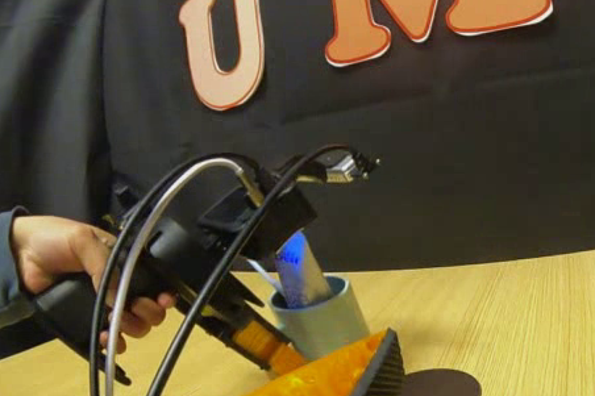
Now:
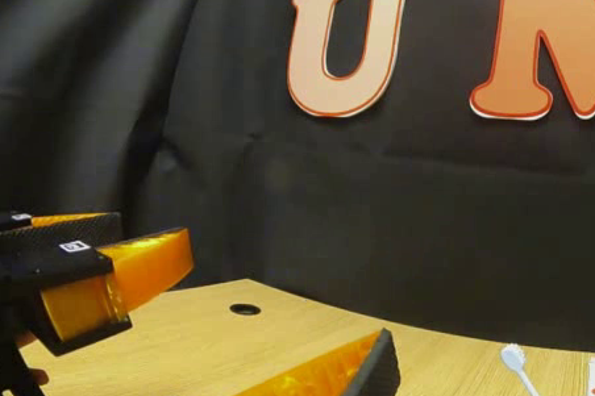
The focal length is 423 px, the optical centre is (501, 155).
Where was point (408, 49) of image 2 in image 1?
[271, 29]
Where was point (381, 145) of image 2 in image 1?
[276, 117]
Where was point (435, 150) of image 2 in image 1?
[315, 107]
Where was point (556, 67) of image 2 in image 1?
[385, 5]
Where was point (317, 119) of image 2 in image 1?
[224, 112]
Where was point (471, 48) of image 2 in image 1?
[317, 11]
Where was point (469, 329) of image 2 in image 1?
[397, 260]
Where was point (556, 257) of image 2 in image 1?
[441, 173]
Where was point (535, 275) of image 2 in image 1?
[430, 194]
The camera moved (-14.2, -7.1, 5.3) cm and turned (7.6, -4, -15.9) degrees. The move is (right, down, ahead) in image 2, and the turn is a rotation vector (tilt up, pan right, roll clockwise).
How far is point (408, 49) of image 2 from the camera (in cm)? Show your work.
In image 1: (271, 29)
Lens distortion: too large to triangulate
Depth ≈ 66.3 cm
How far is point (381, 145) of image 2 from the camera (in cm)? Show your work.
In image 1: (276, 117)
Lens distortion: too large to triangulate
Depth ≈ 67.5 cm
